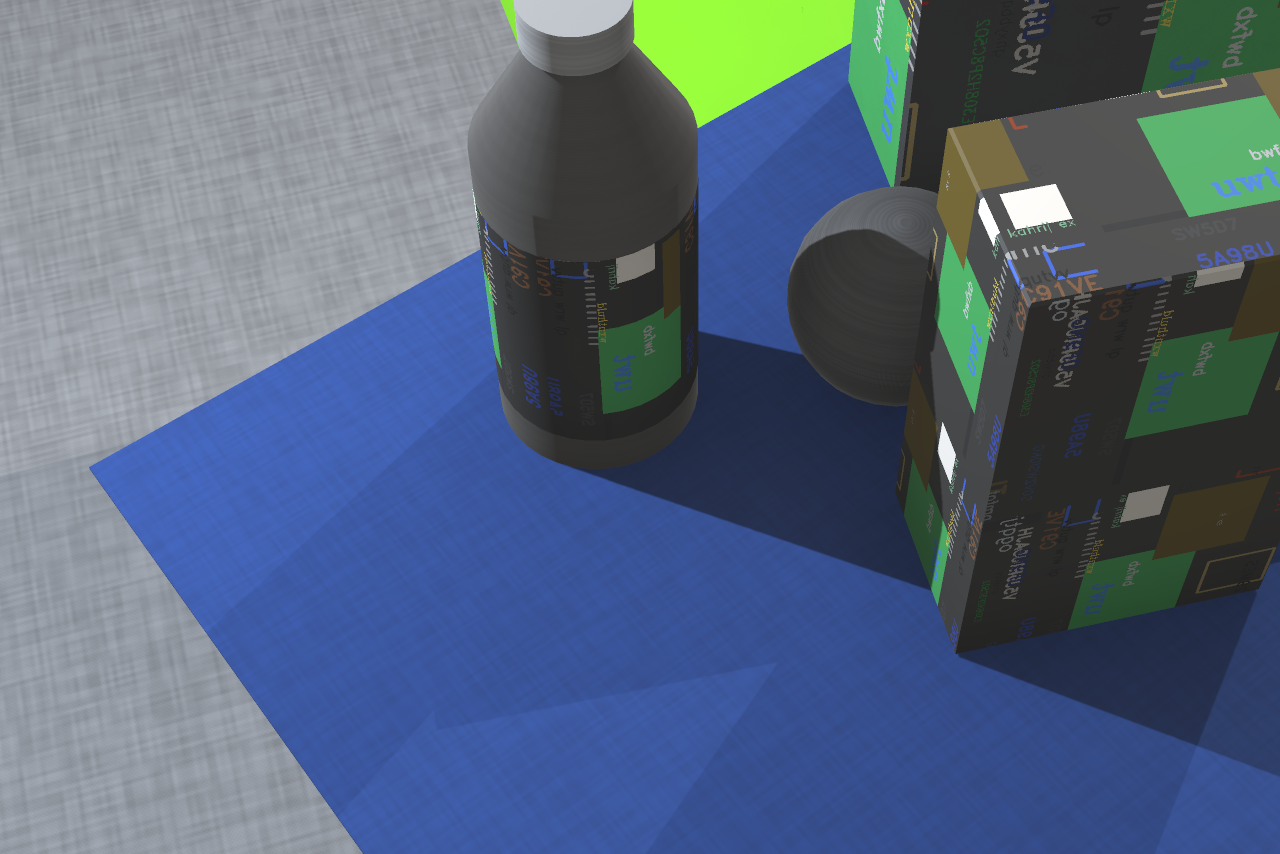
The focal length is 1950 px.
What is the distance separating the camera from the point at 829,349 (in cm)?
57.7

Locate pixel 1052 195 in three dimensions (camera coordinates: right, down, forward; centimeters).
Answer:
(9.6, -5.4, 45.4)

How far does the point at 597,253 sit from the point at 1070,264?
135mm

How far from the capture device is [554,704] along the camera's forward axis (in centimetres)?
55.3

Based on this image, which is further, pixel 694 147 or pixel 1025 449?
pixel 694 147

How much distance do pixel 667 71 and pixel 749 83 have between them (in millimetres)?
30

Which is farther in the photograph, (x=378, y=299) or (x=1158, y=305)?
(x=378, y=299)

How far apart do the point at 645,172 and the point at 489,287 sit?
2.85 inches

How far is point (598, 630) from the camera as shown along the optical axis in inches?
22.33

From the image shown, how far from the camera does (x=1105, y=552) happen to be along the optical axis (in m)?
0.531

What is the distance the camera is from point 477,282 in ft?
2.123

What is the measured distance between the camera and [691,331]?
0.579m

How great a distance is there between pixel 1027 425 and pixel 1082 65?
0.199 meters

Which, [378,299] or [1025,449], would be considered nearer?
[1025,449]

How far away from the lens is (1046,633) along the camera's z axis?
22.10 inches

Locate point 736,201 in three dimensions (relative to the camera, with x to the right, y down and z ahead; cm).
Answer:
(3.3, -7.7, 66.6)

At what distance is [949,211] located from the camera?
48.0cm
